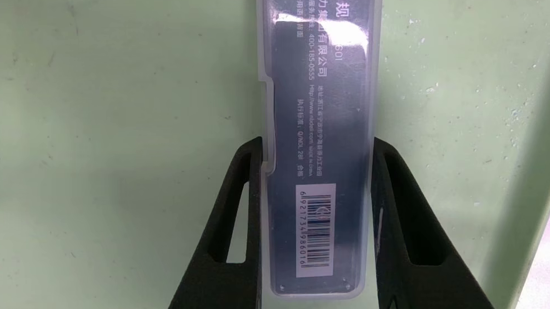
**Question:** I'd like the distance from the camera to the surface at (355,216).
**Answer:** about 11 cm

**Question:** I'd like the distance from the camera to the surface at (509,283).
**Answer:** about 14 cm

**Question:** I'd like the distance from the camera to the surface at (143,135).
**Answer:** about 13 cm

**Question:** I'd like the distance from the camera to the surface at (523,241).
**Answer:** about 13 cm

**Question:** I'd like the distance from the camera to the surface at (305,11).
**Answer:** about 10 cm

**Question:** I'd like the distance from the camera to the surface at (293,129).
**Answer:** about 11 cm

